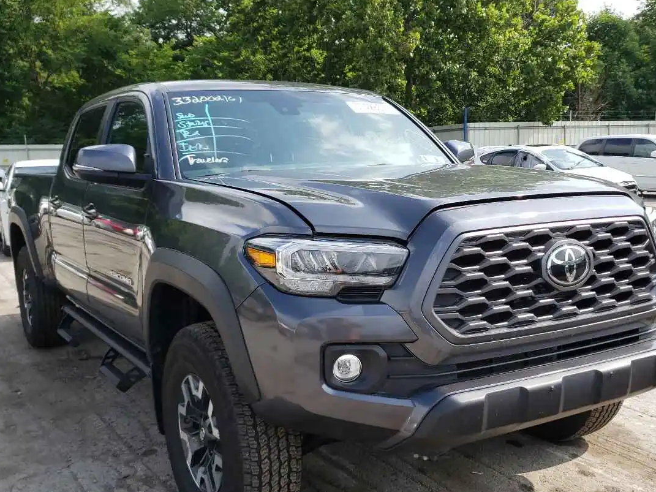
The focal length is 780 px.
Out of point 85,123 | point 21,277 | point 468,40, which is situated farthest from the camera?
point 468,40

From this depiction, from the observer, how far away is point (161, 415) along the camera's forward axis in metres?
3.66

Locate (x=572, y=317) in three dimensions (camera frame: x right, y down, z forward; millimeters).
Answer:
(920, 270, 2914)

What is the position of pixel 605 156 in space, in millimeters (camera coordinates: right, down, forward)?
(7373, -2369, 20750)

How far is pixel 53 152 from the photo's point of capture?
3858cm

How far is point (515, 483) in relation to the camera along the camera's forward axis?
3.71 meters

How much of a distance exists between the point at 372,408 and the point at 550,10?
3238 centimetres

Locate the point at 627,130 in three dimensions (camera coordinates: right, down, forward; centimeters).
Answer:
(1275, -489, 3326)

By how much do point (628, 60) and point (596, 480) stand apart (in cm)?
4511

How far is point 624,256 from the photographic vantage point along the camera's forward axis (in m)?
3.12

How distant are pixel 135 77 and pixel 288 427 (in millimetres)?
43164

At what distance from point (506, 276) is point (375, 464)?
1.64m

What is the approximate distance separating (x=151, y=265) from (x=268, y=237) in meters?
0.90

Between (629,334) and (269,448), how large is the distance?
154cm

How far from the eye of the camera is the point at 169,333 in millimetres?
3685

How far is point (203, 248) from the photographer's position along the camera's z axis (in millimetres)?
3138

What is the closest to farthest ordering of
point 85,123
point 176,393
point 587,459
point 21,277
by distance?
point 176,393 < point 587,459 < point 85,123 < point 21,277

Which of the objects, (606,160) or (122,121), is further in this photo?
(606,160)

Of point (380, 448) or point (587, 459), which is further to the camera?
point (587, 459)

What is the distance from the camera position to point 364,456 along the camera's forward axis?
4106 millimetres

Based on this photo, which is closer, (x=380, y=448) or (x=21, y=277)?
(x=380, y=448)

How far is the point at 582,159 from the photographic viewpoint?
55.7ft

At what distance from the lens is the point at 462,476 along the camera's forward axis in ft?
12.5
